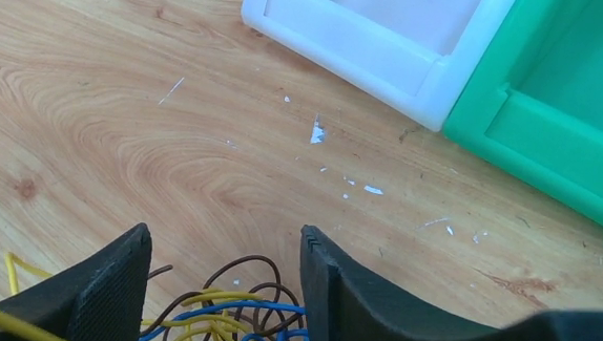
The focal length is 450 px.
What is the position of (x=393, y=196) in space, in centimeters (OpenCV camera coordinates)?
(4.3, 1.3, 22.1)

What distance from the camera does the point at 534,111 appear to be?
17.9cm

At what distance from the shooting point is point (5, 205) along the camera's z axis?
0.247 metres

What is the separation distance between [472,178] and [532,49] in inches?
2.38

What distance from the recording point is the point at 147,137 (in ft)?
0.833

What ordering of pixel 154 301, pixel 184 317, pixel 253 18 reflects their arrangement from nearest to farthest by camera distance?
pixel 184 317
pixel 154 301
pixel 253 18

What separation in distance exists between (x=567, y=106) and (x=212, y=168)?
6.83 inches

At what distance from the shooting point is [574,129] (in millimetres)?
174

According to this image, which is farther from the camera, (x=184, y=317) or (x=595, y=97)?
(x=595, y=97)

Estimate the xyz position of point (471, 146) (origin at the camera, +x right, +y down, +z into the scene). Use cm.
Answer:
(6.8, -1.0, 19.5)

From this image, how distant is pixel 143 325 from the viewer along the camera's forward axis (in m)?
0.208

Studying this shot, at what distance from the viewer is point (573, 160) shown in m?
0.176

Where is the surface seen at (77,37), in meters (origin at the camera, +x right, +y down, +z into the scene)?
(-0.155, -0.092, 0.296)

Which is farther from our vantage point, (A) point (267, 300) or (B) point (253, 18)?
(B) point (253, 18)

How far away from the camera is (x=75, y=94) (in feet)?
0.902

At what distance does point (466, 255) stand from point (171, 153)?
0.515ft

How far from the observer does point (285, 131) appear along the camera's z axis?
0.243m

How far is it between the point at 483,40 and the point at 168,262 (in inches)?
6.69

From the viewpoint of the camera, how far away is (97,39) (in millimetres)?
293

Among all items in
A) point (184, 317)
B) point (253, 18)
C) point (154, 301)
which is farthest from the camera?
point (253, 18)

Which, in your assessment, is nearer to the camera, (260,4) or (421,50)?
(421,50)

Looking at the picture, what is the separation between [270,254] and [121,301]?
113mm
